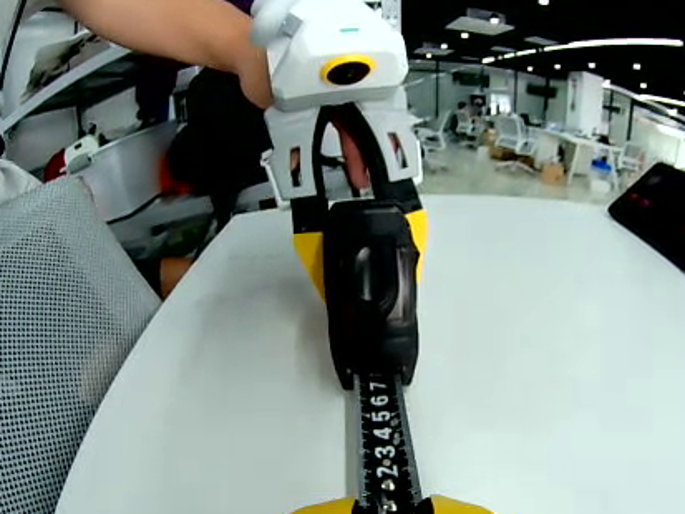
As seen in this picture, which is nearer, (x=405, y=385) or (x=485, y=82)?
(x=405, y=385)

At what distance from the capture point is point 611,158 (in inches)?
138.07

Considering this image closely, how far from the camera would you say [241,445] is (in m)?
0.151

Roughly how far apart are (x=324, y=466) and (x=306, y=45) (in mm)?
196

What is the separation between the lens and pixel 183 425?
166 millimetres

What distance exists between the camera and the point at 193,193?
3.722ft

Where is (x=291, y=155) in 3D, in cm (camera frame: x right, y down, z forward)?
(-3.4, -6.6, 21.8)

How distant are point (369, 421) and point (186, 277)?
0.284m

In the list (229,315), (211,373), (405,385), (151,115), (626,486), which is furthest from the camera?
(151,115)

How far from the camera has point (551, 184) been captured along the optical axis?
11.188 feet

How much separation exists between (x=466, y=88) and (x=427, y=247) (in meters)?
5.813

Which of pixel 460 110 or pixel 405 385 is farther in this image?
pixel 460 110

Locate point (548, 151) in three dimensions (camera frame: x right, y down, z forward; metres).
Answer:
(2.550, -1.486, 3.839)

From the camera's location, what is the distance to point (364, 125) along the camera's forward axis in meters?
0.219

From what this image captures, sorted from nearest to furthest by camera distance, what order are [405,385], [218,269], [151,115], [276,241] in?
[405,385] < [218,269] < [276,241] < [151,115]

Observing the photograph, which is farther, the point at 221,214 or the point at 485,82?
the point at 485,82

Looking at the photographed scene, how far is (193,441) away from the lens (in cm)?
15.4

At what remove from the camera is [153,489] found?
124 millimetres

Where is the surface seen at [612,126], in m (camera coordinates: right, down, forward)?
(4.037, -2.319, 4.046)

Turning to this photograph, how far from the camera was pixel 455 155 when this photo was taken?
4.614 meters

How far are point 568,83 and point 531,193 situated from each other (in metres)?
3.013

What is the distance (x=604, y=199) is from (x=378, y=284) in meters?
3.981

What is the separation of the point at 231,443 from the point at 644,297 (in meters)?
0.343
